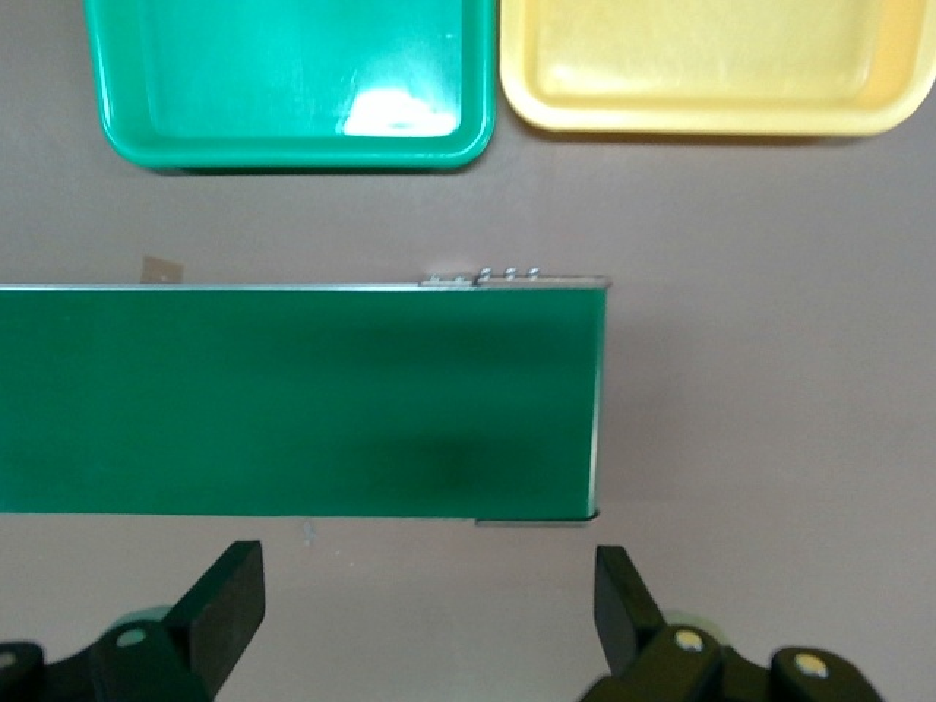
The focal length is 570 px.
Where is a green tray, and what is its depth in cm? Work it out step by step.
Position in the image: (212, 84)
Endpoints: (97, 84), (493, 84)
Size in the image = 493 − 97 = 396 px
Actual size ≈ 25.1 cm
Depth = focal length × actual size / size in the image = 570 × 25.1 / 396 = 36.1 cm
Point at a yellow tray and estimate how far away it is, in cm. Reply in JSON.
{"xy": [683, 66], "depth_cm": 36.5}
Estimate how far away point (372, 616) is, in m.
0.46
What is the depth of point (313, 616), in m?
0.46
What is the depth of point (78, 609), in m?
0.47
